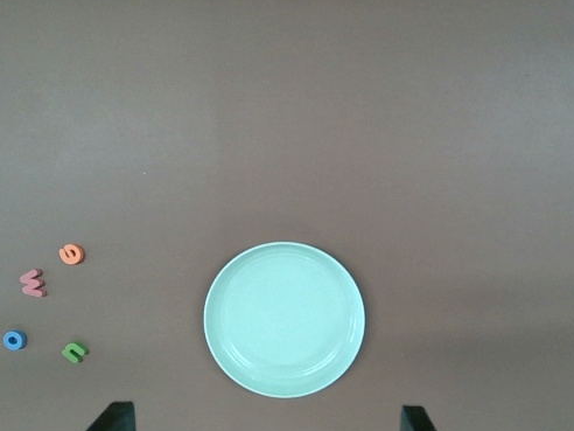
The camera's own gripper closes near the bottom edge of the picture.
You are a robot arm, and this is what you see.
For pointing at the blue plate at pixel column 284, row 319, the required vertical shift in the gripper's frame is down.
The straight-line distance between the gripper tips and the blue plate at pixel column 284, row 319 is 41 cm.
